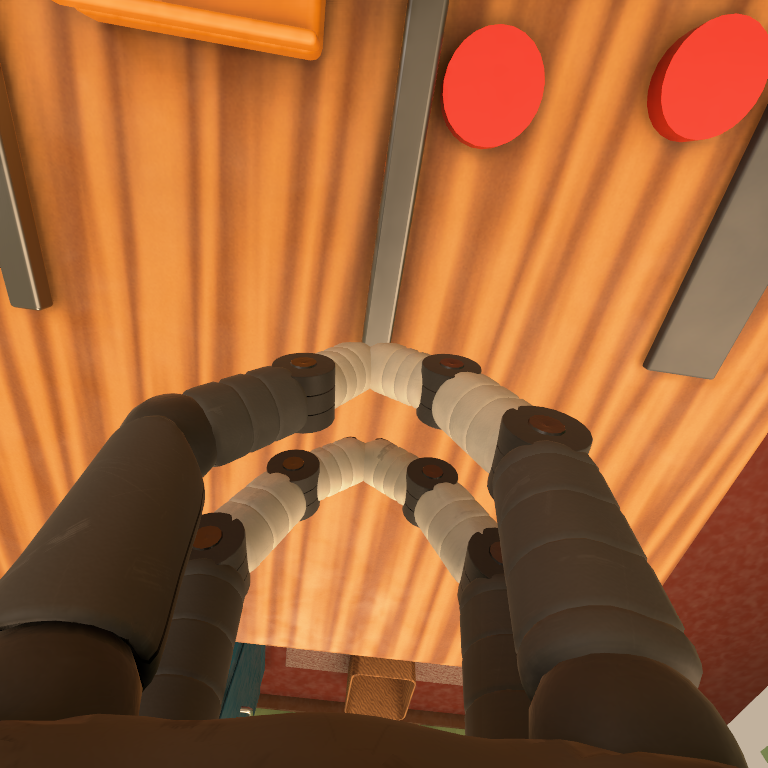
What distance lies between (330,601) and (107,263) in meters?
0.358

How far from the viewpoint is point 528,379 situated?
0.295 metres

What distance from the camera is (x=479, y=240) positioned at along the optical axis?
253mm

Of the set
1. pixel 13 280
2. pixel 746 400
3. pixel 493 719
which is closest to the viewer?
pixel 493 719

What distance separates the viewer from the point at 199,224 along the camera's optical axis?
0.252 meters

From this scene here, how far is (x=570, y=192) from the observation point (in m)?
0.240

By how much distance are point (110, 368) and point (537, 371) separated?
31.4 centimetres

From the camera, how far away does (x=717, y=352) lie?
275mm

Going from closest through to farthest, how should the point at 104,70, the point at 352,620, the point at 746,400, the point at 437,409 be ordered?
the point at 437,409, the point at 104,70, the point at 746,400, the point at 352,620

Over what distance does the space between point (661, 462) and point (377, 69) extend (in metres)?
0.344

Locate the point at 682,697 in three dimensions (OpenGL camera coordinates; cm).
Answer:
(2.8, -3.0, -3.8)

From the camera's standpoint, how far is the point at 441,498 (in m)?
0.115

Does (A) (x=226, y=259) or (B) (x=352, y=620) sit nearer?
(A) (x=226, y=259)

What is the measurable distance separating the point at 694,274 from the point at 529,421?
249mm

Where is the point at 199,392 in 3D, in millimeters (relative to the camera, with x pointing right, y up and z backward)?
(-39, -2, -85)

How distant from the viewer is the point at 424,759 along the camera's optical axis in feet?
0.099

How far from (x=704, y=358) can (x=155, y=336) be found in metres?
0.383

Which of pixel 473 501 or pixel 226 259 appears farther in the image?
pixel 226 259

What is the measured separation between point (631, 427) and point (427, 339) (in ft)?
0.578

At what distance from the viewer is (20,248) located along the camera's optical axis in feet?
0.804

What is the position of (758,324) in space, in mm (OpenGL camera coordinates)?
(255, 40, -274)

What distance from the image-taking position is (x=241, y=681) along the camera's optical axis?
4.611 feet

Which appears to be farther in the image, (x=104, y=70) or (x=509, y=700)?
(x=104, y=70)
